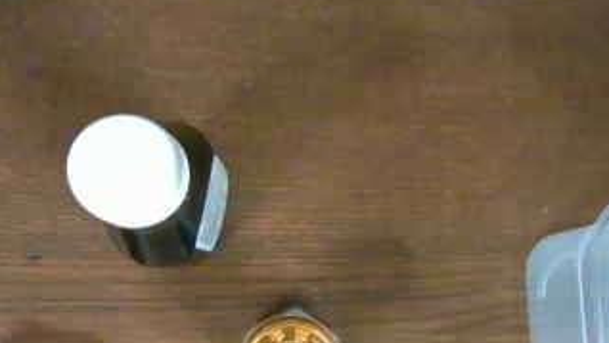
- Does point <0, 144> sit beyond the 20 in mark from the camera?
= no
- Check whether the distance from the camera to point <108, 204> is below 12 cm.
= no
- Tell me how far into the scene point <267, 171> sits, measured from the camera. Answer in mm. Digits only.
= 292
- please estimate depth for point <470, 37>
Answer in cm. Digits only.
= 30.4
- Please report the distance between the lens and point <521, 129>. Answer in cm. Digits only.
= 29.7
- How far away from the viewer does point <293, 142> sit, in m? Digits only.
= 0.294
